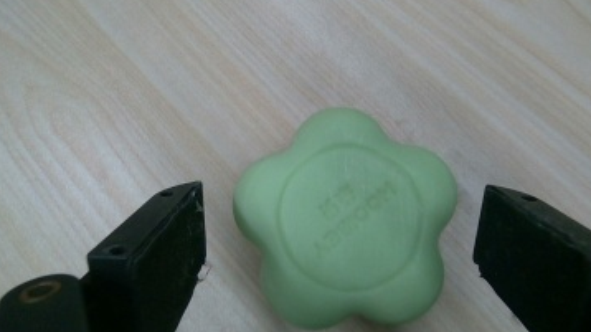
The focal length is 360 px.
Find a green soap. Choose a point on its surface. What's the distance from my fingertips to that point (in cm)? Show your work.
Where the fingertips would meet: pixel (333, 195), depth ≈ 11.2 cm
Green soap: pixel (345, 202), depth ≈ 9.7 cm
Forward = object depth − fingertip depth = 9.7 − 11.2 = -1.5 cm
Right of the fingertips ≈ 0.2 cm
Down from the fingertips ≈ 0.1 cm
Distance = √(forward² + right² + down²) = √((-1.5)² + 0.2² + 0.1²) = 1.5 cm
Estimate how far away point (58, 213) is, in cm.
13.2
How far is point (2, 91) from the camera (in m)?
0.140
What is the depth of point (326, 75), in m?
0.141
